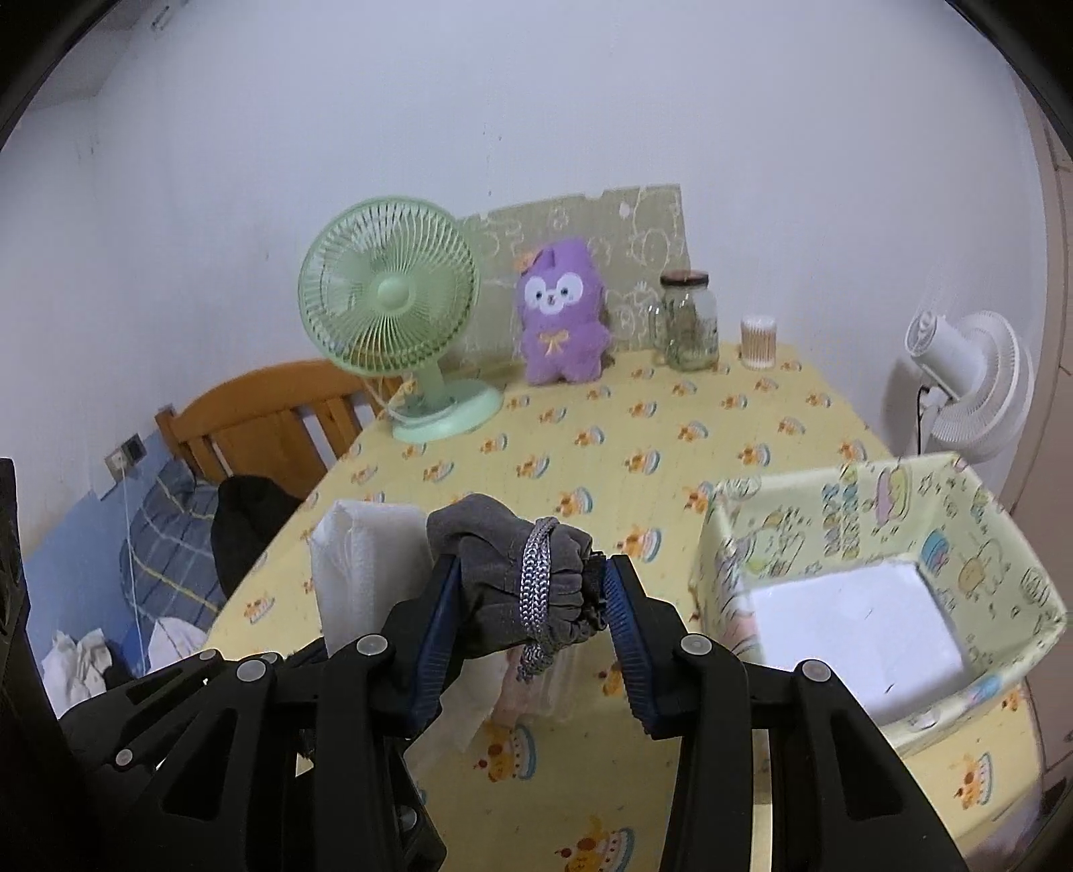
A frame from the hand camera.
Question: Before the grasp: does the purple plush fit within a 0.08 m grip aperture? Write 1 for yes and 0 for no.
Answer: 0

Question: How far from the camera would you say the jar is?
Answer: Looks like 0.534 m.

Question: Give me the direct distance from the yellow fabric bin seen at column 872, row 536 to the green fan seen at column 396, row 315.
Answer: About 0.484 m, straight-line.

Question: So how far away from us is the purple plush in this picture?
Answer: It's 0.574 m away.

